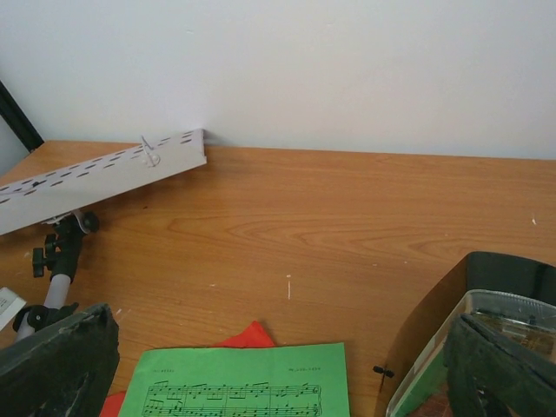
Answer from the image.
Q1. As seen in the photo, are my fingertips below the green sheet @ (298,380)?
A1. No.

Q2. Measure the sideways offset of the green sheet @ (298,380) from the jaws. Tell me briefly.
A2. Roughly 0.6 inches right for the green sheet.

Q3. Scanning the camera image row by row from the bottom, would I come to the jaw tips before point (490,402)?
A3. No.

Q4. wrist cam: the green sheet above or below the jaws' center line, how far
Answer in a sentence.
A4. Go 8.4 inches down.

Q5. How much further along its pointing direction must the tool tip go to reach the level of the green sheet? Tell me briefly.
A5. Approximately 5.2 inches.

